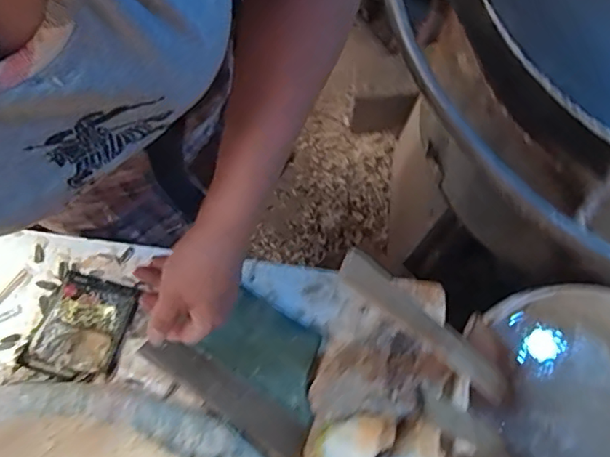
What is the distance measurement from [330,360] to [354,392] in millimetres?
41

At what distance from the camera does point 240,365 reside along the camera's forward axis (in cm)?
56.9

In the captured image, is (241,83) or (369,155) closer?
(241,83)

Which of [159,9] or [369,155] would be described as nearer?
[159,9]

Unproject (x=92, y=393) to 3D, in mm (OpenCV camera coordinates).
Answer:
(-217, 169, 549)

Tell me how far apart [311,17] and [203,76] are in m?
0.087

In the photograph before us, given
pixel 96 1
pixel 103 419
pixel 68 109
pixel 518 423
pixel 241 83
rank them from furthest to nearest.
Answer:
1. pixel 518 423
2. pixel 103 419
3. pixel 241 83
4. pixel 68 109
5. pixel 96 1

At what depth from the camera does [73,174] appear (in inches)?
11.58

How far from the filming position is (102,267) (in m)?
0.619

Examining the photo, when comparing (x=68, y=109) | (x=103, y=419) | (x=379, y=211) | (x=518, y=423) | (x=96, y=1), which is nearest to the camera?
(x=96, y=1)

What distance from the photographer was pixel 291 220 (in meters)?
1.376

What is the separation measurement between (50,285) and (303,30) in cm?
44.0

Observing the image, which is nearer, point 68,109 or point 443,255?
point 68,109

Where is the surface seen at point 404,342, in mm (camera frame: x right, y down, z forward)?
(106, 122, 571)

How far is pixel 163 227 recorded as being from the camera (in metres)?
0.701

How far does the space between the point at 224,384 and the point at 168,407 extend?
2.39 inches

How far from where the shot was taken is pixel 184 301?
40.7cm

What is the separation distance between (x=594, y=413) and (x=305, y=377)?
361mm

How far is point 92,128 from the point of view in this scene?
280 mm

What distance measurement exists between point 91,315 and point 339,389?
281 millimetres

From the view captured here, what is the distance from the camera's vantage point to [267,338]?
1.909 ft

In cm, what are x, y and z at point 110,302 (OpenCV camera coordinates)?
(-21.7, 8.3, 59.7)

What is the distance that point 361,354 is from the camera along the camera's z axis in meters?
0.572
